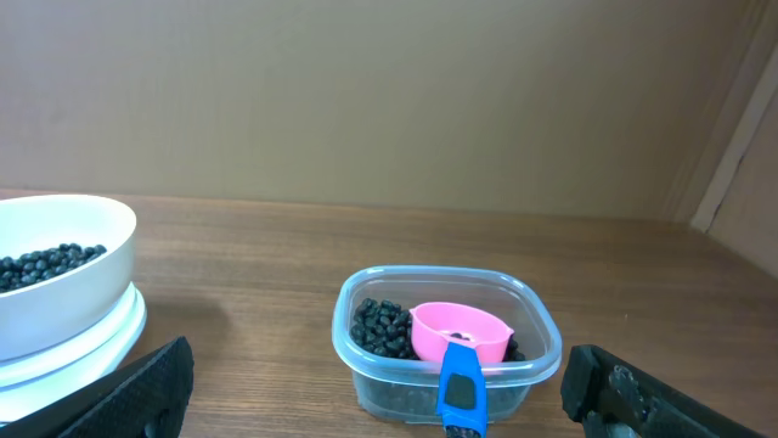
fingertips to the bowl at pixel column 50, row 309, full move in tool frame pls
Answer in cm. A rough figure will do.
22 centimetres to the left, then 9 centimetres down, then 13 centimetres forward
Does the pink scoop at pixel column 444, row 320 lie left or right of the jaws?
Right
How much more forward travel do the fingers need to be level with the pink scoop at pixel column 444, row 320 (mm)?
193 millimetres
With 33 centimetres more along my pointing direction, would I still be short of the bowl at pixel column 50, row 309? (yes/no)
No
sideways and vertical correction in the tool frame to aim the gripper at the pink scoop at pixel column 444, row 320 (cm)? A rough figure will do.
5 centimetres to the right, then 14 centimetres down
